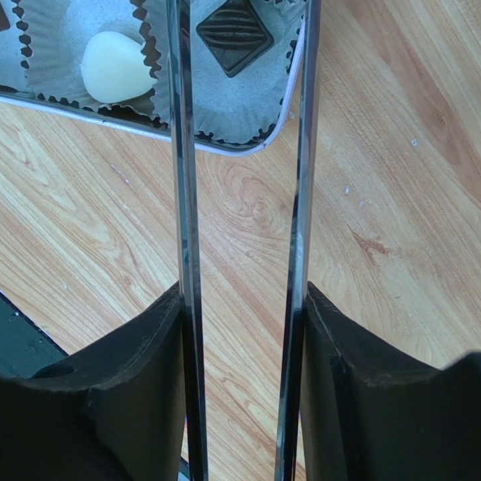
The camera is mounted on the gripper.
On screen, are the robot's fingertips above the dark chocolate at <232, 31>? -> no
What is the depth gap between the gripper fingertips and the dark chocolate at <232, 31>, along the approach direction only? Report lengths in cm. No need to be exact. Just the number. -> 10
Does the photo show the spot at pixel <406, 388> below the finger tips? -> yes
